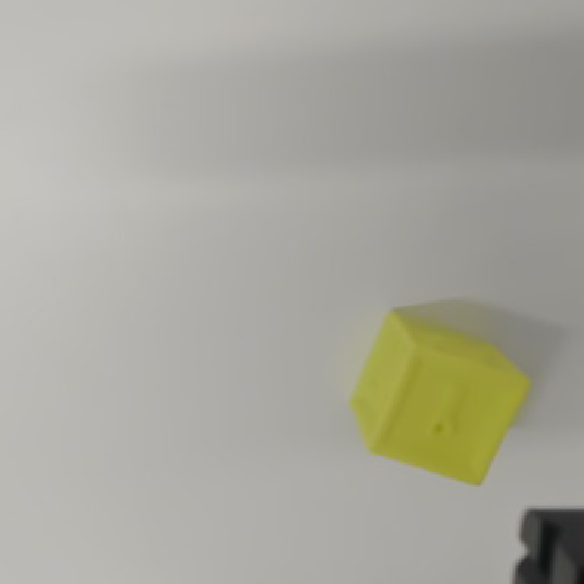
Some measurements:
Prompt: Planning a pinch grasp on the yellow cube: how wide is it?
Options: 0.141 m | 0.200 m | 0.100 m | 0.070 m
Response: 0.070 m

